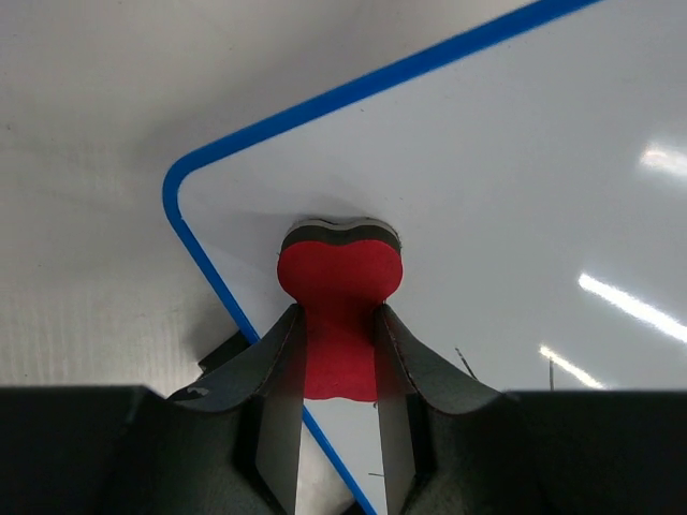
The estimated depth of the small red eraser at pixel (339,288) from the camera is 13.5 centimeters.
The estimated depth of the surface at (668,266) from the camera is 15.0 centimeters.
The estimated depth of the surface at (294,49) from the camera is 17.9 centimeters.
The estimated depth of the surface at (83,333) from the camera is 16.7 centimeters.
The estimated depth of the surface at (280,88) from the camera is 17.9 centimeters.
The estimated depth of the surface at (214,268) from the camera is 16.5 centimeters.
